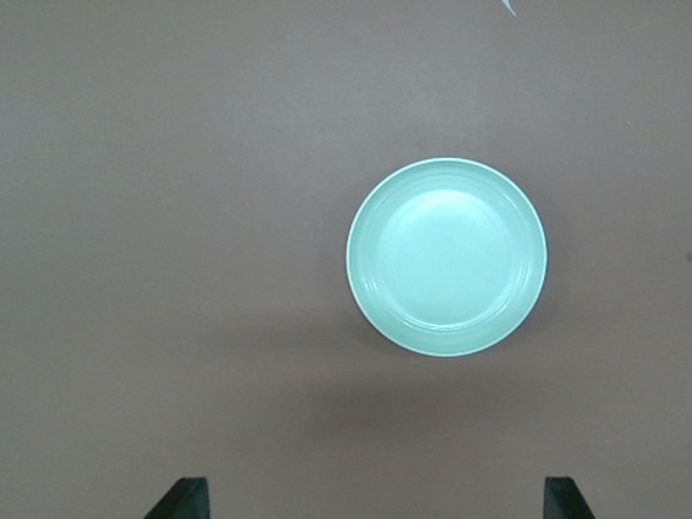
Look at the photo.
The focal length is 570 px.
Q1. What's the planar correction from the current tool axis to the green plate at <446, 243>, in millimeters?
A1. 43 millimeters right, 58 millimeters up

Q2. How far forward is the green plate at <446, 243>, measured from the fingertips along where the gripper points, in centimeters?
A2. roughly 42.0 centimeters

